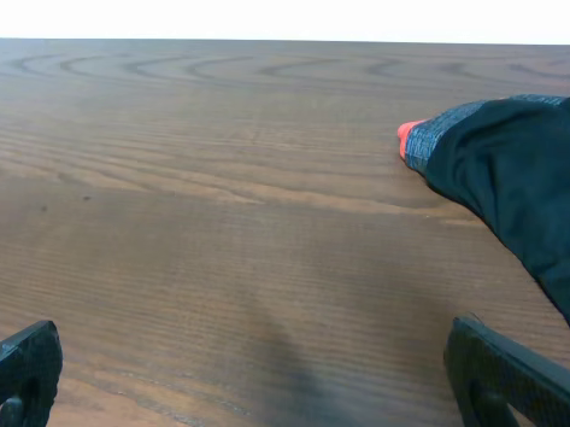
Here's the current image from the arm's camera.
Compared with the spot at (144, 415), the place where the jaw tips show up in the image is higher.
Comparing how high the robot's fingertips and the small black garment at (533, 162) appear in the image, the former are lower.
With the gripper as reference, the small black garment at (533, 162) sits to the right.
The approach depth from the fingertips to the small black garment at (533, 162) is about 8 inches.
